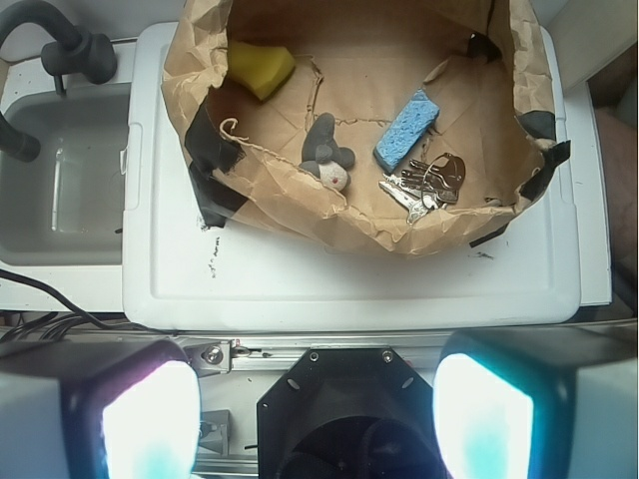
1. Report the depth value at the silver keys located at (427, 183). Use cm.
28.9 cm
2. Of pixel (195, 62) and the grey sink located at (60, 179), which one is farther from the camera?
the grey sink located at (60, 179)
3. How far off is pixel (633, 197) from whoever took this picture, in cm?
36.9 cm
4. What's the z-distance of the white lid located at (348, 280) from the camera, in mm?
290 mm
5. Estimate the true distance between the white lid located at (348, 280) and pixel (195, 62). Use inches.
8.0 in
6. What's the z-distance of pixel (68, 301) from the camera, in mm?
297 mm
